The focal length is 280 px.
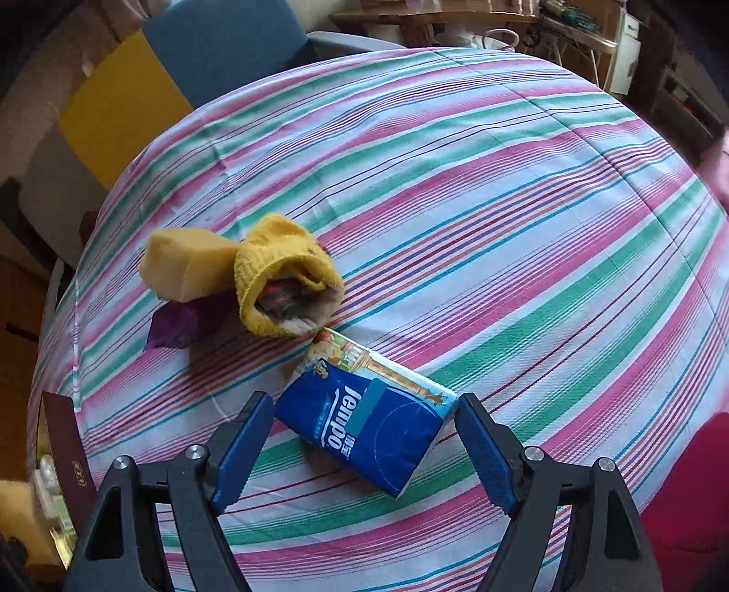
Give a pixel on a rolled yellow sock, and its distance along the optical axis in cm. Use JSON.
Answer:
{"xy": [283, 278], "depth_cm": 12.6}

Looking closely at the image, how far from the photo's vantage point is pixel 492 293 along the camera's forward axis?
14.5cm

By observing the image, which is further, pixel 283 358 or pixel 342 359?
pixel 283 358

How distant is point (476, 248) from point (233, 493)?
0.17 meters

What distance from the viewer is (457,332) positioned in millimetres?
143

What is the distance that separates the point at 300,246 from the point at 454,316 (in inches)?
3.46

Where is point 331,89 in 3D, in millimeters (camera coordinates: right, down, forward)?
(-39, -284, 259)

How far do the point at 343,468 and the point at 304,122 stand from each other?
31.8cm

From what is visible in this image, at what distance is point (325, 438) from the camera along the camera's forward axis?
0.11 meters

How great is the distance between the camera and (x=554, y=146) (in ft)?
0.55

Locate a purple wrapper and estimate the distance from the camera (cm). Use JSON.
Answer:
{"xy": [182, 323], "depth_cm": 14.7}

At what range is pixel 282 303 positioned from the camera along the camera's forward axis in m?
0.13

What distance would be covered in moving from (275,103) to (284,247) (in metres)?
0.28

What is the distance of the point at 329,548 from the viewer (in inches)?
4.55

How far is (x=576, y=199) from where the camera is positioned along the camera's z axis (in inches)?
5.87

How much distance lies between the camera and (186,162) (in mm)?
246

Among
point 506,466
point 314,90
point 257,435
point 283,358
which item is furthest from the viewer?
point 314,90

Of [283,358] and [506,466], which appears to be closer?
[506,466]

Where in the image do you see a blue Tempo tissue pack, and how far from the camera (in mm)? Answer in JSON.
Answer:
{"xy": [364, 418], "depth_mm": 111}

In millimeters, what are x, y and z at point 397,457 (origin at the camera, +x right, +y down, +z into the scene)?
(14, 57, 104)
